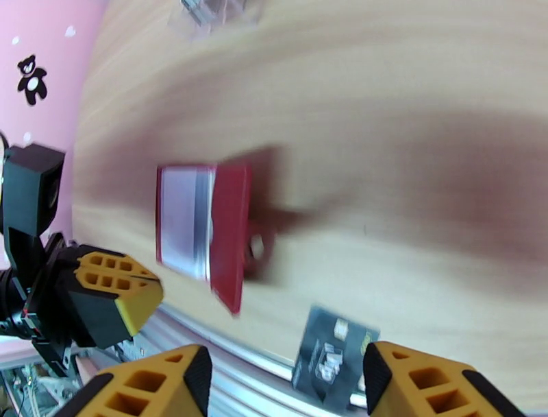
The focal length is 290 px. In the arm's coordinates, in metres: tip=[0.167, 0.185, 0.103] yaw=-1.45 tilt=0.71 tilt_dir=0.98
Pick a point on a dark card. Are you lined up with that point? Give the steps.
Dark card: at (328, 371)
Where the gripper would land, going straight down: (374, 288)
Error right in the image ≈ -0.030 m
Error up in the image ≈ -0.071 m
Image right, in the arm's axes = (cos(yaw), sin(yaw)) = (cos(-1.45), sin(-1.45)) = (0.121, -0.993)
Image up, in the arm's axes = (-sin(yaw), cos(yaw)) = (0.993, 0.121)
Move = error right * image right + error up * image up = -0.030 * (0.121, -0.993) + (-0.071) * (0.993, 0.121) = (-0.074, 0.021) m
Goal = tip + move = (0.167, 0.185) + (-0.074, 0.021) = (0.093, 0.206) m
Length of the move = sqrt((-0.074)^2 + 0.021^2) = 0.077 m
Lined up (within 0.02 m)? 0.077 >= 0.02, so no
